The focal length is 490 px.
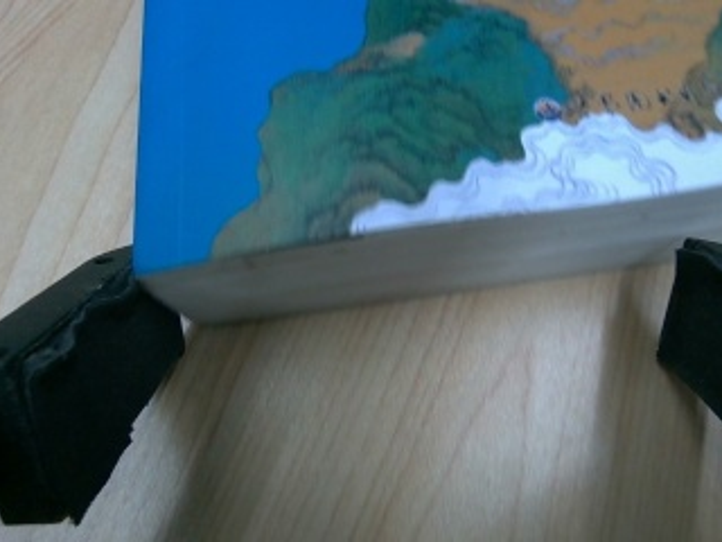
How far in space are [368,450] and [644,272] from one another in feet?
0.221

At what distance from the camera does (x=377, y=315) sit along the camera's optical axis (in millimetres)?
98

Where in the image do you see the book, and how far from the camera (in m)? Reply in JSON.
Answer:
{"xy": [497, 147], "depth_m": 0.080}

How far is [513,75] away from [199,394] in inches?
3.21

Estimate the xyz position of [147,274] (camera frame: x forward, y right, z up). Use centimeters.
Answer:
(7.3, -3.1, 0.0)

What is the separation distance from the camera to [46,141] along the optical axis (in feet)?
0.382

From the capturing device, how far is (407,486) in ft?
0.283

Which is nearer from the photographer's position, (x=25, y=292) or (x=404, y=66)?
(x=404, y=66)

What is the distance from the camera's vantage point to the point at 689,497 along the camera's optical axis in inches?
3.26

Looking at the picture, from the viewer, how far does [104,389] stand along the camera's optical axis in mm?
67

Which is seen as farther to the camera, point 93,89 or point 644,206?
point 93,89

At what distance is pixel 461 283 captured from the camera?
0.096m

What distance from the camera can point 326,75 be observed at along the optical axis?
80 mm

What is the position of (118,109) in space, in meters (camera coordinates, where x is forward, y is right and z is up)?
(0.120, -0.058, 0.038)

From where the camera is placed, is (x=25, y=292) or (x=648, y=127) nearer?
(x=648, y=127)

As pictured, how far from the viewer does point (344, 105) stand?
7.8 centimetres

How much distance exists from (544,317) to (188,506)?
0.075 metres

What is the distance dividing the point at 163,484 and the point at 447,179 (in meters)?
0.072
